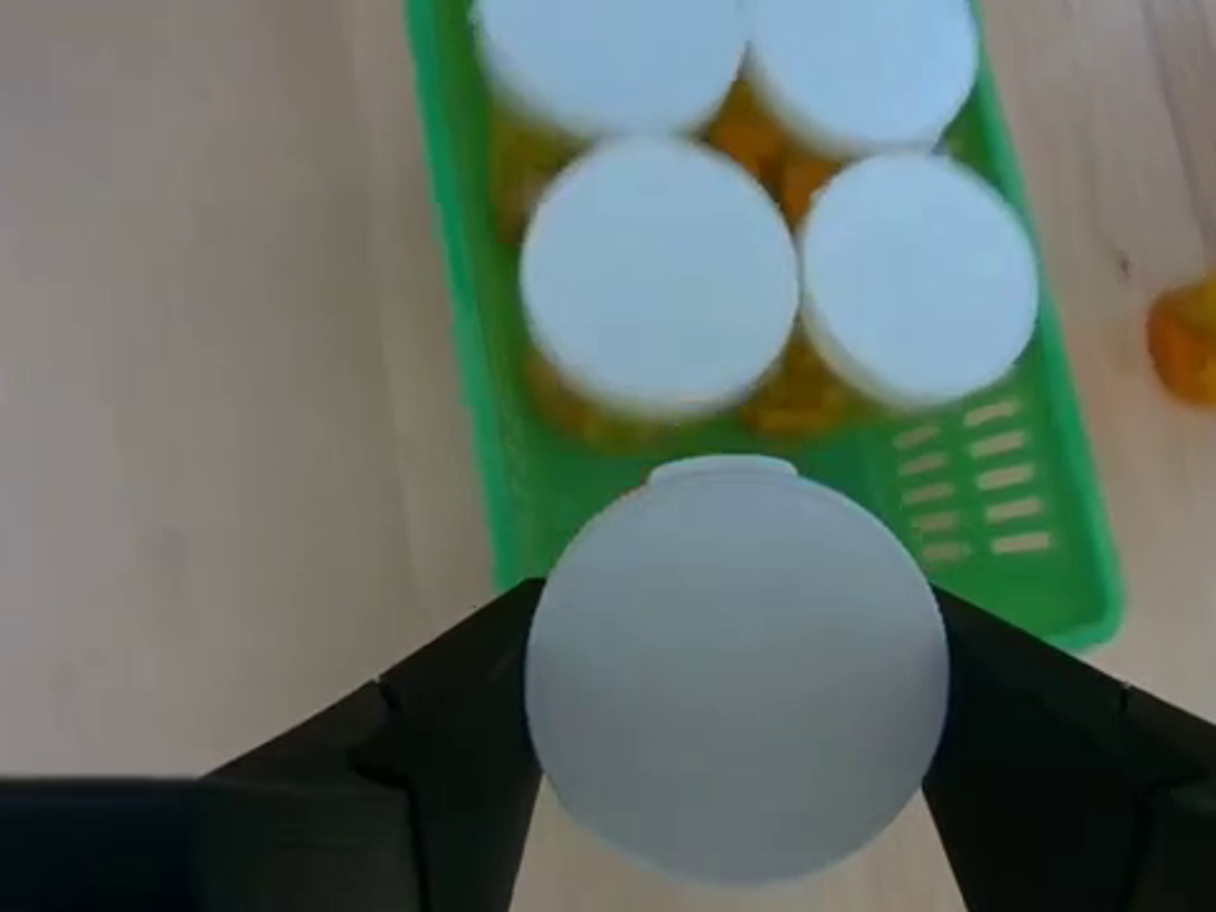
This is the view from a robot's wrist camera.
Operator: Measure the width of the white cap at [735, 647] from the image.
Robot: That'd be about 4.6 cm.
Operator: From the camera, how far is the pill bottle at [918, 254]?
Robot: Maybe 14.4 cm.
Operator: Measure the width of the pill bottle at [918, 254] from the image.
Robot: Around 4.1 cm, I'd say.
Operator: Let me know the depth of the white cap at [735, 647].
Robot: The white cap at [735, 647] sits about 8.8 cm away.
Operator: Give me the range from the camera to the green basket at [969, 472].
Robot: Somewhere near 17.7 cm.
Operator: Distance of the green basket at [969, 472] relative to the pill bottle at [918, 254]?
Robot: Best guess: 5.5 cm.
